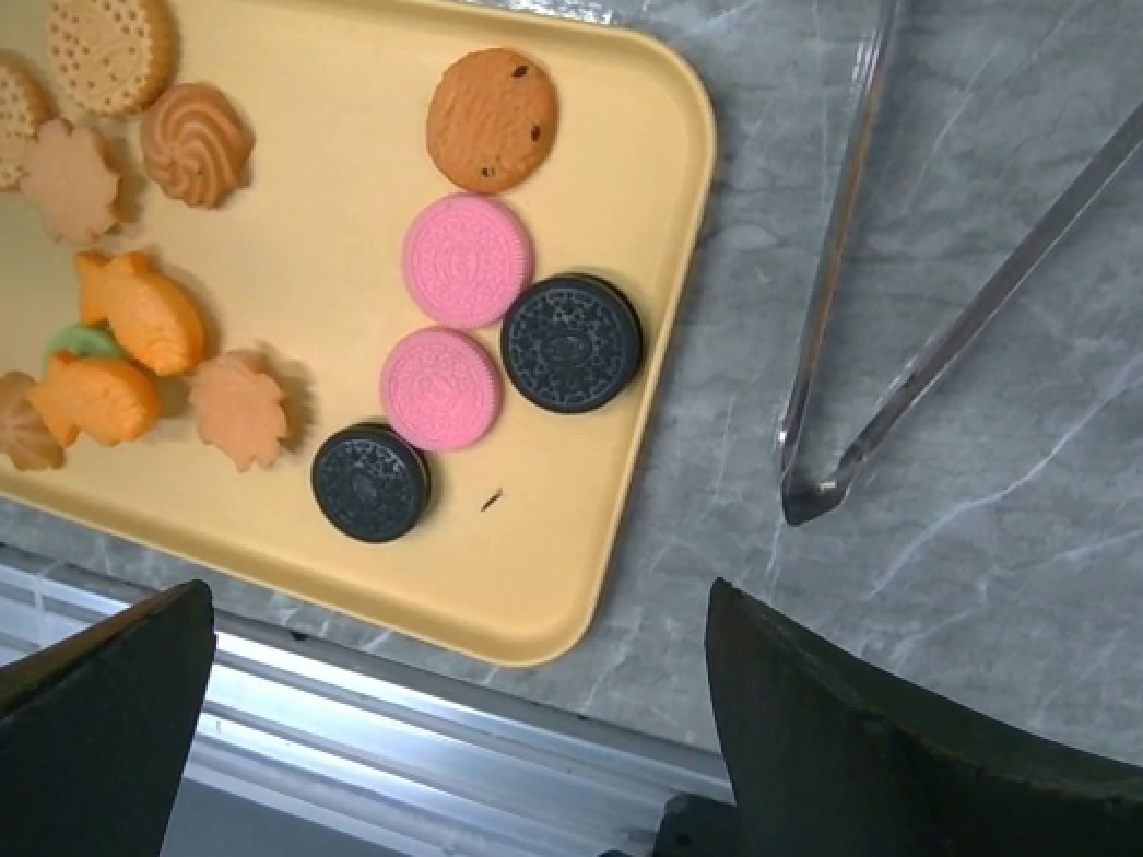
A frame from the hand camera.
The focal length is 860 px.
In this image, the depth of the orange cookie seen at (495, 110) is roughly 27 centimetres.
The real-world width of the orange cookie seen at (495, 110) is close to 4 centimetres.
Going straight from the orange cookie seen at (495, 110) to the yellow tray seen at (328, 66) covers 6 centimetres.
